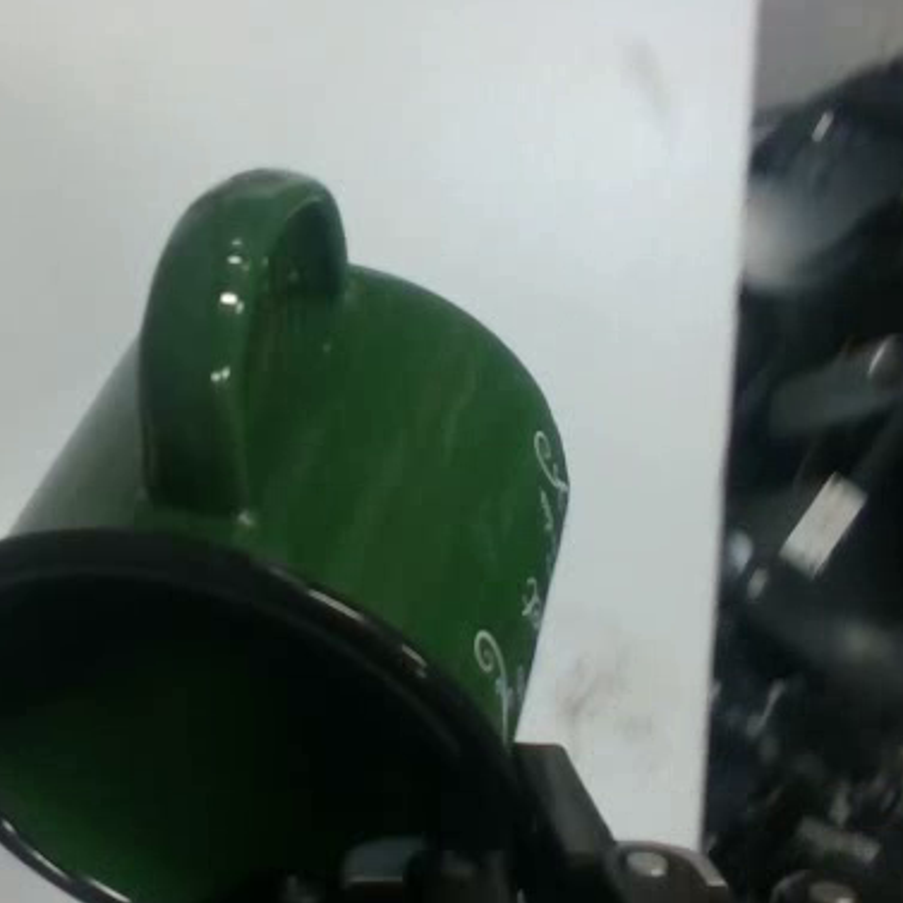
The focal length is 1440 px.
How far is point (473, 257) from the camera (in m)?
0.425
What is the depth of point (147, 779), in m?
0.214
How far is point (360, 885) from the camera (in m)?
0.142
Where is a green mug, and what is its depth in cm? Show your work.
Pixel: (235, 657)
Endpoints: (87, 897), (480, 324)
Apparent span = sqrt((480 - 87)^2 + (897 - 324)^2) = 695 px
Real span ≈ 9.7 cm
Distance = focal length * real span / apparent span = 1440 * 9.7 / 695 = 20.1 cm
